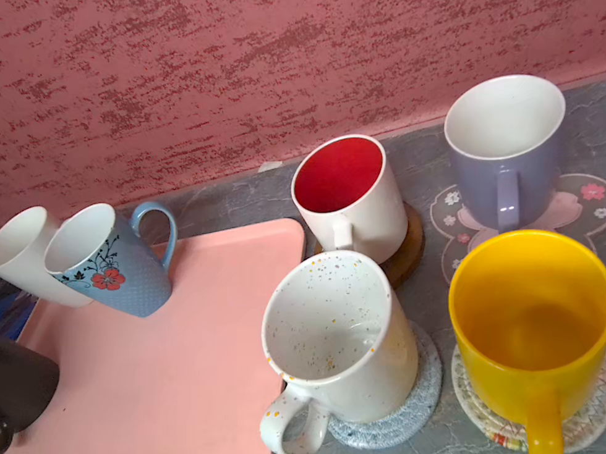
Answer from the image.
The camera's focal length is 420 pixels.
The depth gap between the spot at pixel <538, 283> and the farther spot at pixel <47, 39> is 10.3 inches.
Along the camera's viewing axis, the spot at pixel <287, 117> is 21.2 inches out.
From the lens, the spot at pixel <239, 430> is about 13.6 inches away.
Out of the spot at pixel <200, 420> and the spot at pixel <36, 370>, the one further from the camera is the spot at pixel <36, 370>.
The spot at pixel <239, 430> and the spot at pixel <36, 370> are 10.1 inches apart.
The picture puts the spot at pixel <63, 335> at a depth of 20.9 inches.
